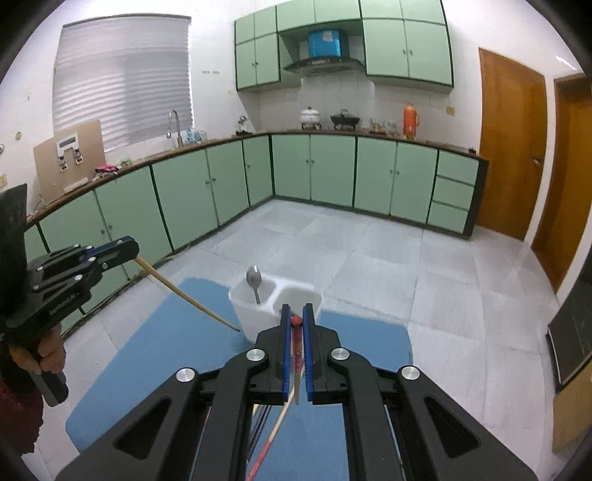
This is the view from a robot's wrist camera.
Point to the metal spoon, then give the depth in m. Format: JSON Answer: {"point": [255, 281], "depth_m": 0.40}
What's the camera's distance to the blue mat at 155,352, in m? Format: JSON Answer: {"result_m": 0.39}
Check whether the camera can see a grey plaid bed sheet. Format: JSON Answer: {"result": false}
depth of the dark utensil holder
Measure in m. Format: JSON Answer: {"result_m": null}
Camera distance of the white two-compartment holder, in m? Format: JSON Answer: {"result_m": 0.38}
